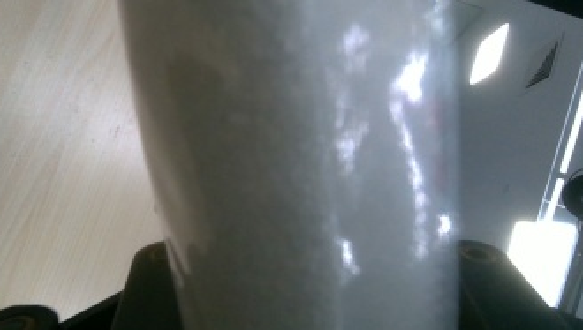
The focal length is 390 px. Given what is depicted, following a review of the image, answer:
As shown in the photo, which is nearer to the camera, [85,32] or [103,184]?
[85,32]

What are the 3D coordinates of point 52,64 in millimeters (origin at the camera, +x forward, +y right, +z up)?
(226, -148, 62)

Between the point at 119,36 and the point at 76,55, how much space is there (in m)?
0.051

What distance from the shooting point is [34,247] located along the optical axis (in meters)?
0.267

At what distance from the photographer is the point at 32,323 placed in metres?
0.061

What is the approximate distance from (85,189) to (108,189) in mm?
41

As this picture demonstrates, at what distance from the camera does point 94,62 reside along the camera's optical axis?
271 mm

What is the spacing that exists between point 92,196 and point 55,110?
11.3 cm

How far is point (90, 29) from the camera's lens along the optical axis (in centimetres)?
25.4

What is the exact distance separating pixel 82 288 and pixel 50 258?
0.090 m

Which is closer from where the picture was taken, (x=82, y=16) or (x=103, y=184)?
(x=82, y=16)

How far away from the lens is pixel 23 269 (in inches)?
10.35

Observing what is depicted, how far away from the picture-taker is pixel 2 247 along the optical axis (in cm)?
23.2

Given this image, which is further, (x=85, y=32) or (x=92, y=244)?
(x=92, y=244)

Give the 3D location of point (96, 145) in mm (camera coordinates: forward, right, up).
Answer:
(312, -165, 16)

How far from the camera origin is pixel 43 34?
0.210 m

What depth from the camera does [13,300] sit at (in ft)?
0.861

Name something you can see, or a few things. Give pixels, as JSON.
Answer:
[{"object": "bag", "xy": [287, 166]}]
